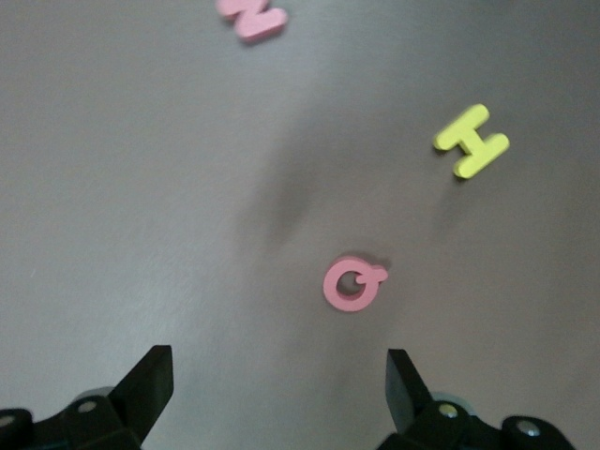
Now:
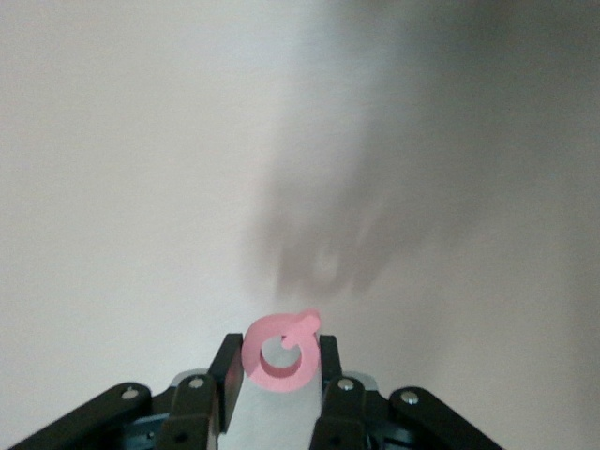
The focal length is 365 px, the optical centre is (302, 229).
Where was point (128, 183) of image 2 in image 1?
out of view
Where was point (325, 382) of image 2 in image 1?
on the gripper
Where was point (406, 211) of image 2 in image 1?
[145, 239]
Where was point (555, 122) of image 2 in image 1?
[270, 184]
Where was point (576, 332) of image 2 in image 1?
[276, 353]
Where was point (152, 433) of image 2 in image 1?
on the gripper
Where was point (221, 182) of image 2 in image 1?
out of view
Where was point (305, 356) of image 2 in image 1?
moved
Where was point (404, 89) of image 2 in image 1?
[147, 136]
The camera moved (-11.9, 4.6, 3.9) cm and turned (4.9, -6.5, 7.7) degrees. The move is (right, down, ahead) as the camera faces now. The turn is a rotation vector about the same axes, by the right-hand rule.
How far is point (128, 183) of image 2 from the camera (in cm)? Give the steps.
Match in image 1: out of view, so can't triangulate
Depth by eye ≈ 19.6 cm
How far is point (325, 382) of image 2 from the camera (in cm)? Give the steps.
Match in image 1: it moves with the camera, so can't triangulate
Depth by eye ≈ 12.3 cm
